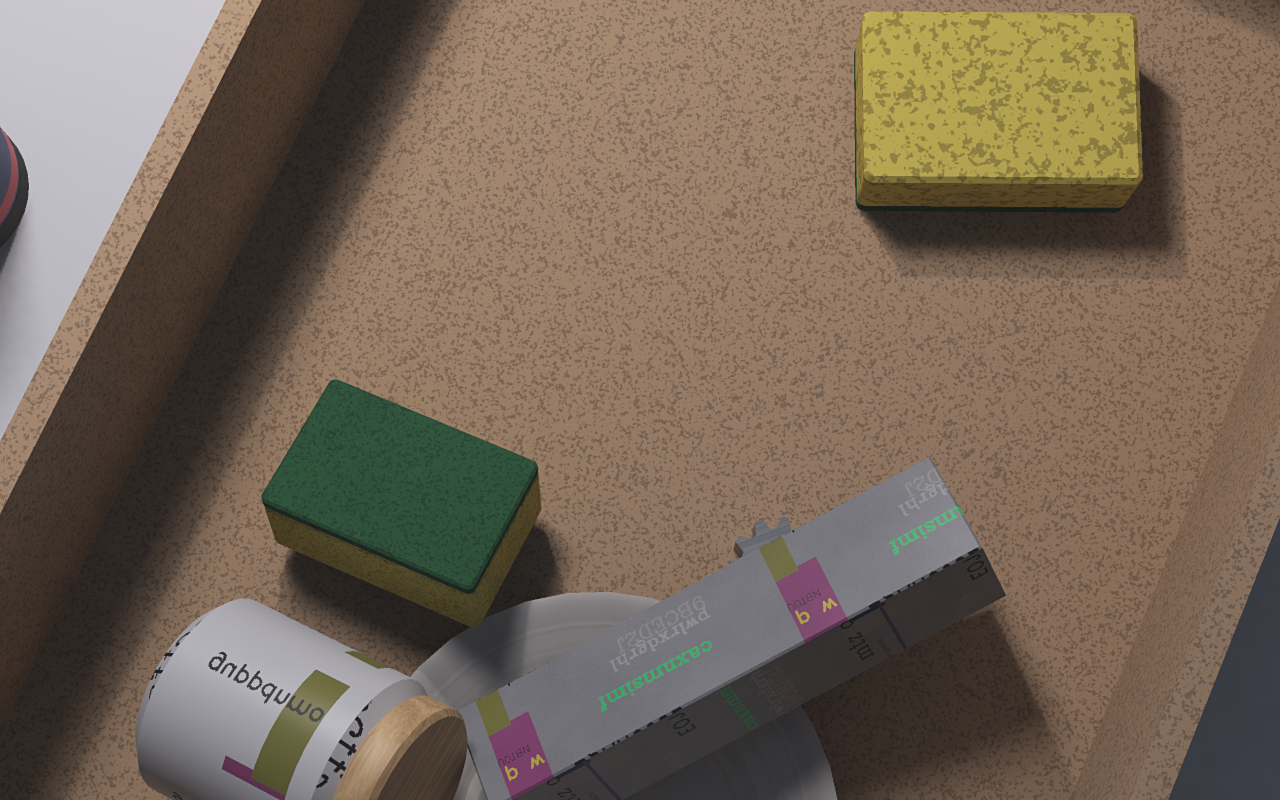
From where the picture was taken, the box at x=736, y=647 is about 0.800 m away.
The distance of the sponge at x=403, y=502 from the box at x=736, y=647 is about 0.133 m.
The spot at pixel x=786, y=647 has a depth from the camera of 0.793 m.
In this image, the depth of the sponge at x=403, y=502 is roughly 0.830 m.
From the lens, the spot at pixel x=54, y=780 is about 0.861 m away.
